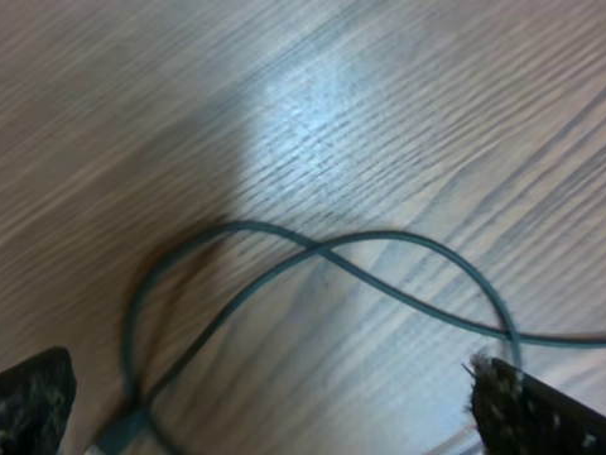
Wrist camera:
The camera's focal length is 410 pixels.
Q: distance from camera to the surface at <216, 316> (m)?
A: Close to 0.197 m.
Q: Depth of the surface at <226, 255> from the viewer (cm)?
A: Depth: 19.3 cm.
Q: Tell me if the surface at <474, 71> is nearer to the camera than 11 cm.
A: Nope.
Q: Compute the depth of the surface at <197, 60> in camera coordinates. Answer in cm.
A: Its depth is about 17.9 cm.
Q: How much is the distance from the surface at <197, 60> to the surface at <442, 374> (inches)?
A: About 7.7 in, straight-line.
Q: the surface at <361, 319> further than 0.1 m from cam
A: Yep.
